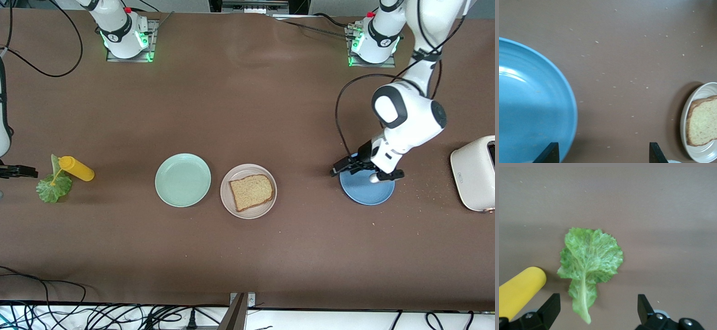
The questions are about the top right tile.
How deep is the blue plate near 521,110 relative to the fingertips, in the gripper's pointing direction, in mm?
About 39 mm, forward only.
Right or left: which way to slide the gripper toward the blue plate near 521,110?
Left!
